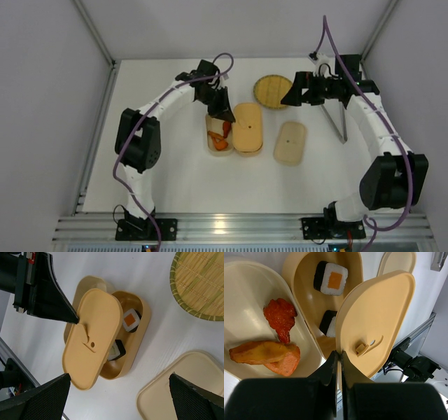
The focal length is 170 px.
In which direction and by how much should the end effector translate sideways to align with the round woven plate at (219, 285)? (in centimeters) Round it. right by 17
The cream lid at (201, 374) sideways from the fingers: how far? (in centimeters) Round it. right by 15
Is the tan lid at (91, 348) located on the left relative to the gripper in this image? Yep
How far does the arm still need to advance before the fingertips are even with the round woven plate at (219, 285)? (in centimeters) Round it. 19
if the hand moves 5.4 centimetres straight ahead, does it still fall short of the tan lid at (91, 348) Yep
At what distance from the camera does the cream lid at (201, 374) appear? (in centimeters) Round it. 29
